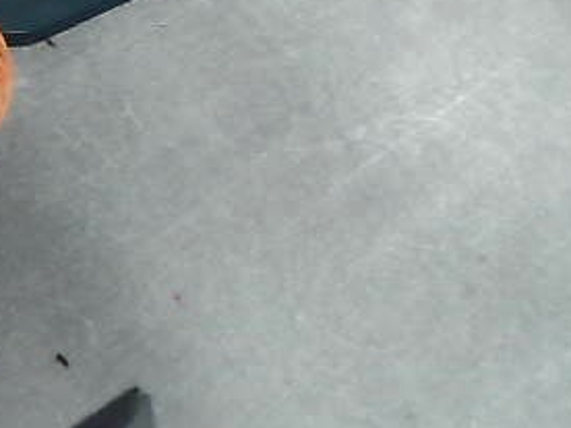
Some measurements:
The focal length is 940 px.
The point at (505, 201) has a depth from the camera of 39 cm.
Ranking the point at (549, 344) and the point at (89, 389) by depth, the farther comes out as the point at (549, 344).
The z-distance from the camera to the point at (503, 313) is 37 cm.
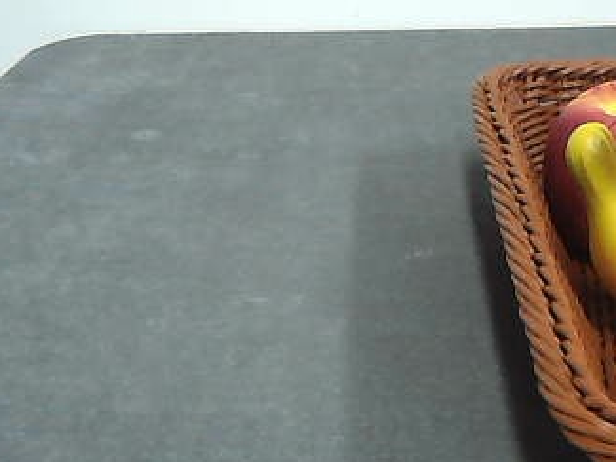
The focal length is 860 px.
The point at (558, 386) has a depth from the camera of 22 cm.
Ranking the point at (267, 339) and the point at (497, 21) by depth, the farther comes out as the point at (497, 21).
The z-distance from the camera to the point at (447, 396) is 31 cm.
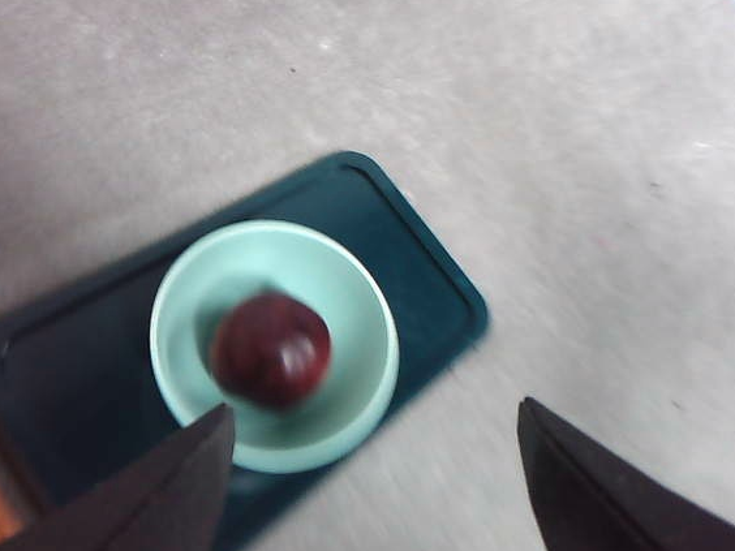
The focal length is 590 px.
The point at (658, 129) has a depth from the camera of 55 cm.
Ranking the point at (282, 52) and the point at (190, 266) by depth, the farther comes out as the point at (282, 52).
The z-distance from the camera to the bowl at (359, 340) is 33 cm.
